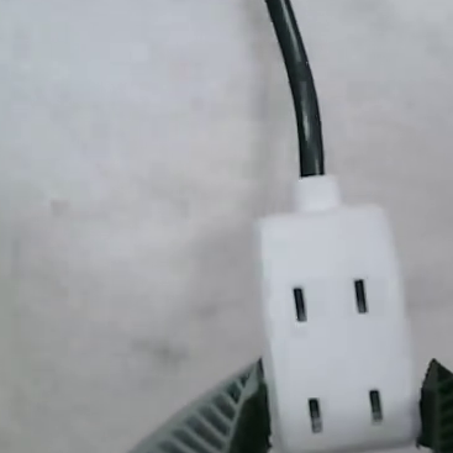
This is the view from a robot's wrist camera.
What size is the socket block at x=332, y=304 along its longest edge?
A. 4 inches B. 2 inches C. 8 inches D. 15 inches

B. 2 inches

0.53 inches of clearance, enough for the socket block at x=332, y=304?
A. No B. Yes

A. No

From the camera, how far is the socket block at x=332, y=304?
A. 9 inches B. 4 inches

B. 4 inches

